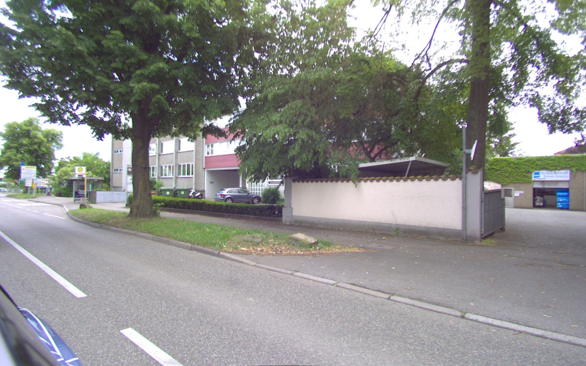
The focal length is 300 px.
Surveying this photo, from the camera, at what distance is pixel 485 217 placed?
26.2ft

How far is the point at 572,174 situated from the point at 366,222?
33.9 metres

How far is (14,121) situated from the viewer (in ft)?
182

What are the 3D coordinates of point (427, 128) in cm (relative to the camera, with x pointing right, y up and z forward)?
(536, 200, 1171)

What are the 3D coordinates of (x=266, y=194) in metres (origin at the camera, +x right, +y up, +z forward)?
(-2.07, -1.09, 28.35)

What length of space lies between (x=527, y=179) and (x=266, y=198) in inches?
1132

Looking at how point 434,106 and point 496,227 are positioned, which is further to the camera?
point 434,106

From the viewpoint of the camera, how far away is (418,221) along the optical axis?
29.3 ft

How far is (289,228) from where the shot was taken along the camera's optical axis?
10.8 metres

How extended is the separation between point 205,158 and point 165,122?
81.6ft

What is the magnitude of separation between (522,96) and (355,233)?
780cm

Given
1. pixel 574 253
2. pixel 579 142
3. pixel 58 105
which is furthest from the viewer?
pixel 579 142

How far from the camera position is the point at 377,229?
9.76 meters

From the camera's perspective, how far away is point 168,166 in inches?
1657

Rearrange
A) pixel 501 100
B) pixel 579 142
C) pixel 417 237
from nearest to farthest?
pixel 417 237 < pixel 501 100 < pixel 579 142

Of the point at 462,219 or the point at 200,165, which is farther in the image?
the point at 200,165

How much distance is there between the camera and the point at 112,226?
37.6 ft

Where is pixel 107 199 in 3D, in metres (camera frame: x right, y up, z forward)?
(-17.21, -1.61, 29.04)

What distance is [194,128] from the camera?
17.1m

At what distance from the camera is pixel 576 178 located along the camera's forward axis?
30948 mm

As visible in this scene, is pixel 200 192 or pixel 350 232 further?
pixel 200 192

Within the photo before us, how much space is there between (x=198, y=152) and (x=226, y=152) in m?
4.64

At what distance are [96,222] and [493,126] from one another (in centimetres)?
1556
